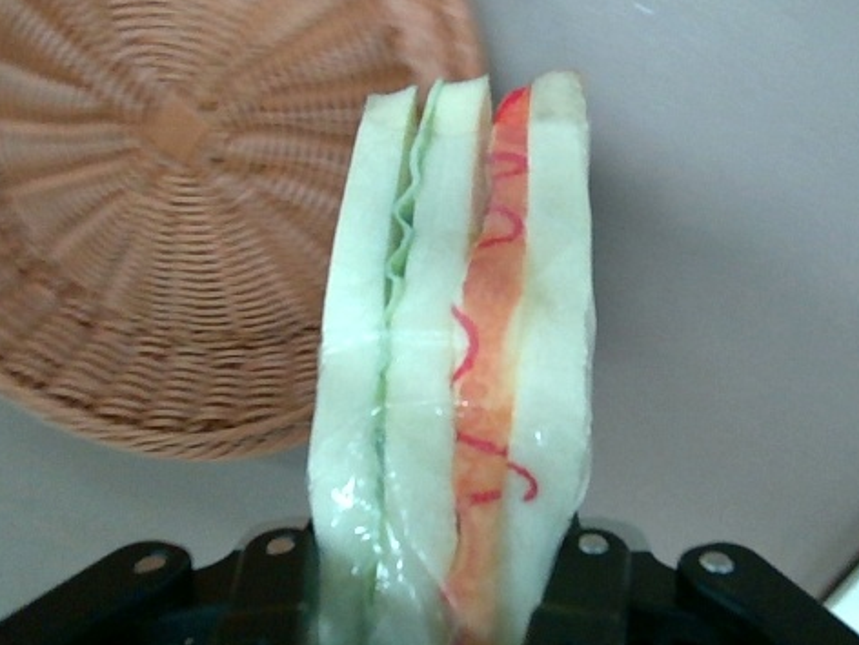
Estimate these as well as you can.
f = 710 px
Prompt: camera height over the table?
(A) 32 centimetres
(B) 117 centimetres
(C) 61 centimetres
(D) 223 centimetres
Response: (A)

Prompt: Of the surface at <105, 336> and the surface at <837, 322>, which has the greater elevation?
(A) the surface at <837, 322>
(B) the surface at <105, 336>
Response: (B)

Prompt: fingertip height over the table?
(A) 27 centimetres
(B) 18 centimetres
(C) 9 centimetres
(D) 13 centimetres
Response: (B)

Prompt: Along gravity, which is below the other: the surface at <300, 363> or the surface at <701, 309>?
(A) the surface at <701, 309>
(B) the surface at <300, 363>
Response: (A)

